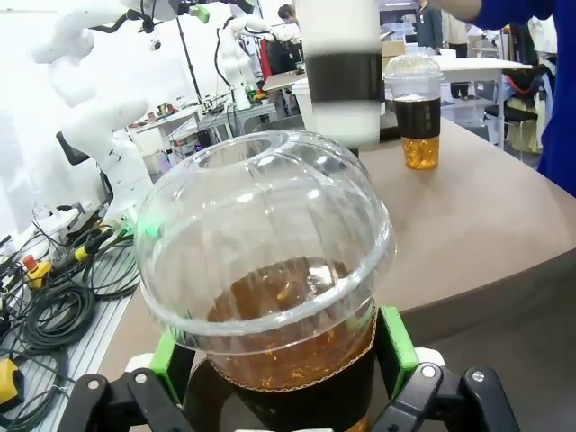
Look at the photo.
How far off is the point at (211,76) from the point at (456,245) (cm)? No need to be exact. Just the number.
267
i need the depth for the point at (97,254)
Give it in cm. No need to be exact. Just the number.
72
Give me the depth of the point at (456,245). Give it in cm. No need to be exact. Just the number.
31
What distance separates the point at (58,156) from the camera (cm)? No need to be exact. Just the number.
266
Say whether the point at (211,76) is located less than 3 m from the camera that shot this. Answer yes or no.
Yes
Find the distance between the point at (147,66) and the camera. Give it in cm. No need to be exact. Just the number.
213
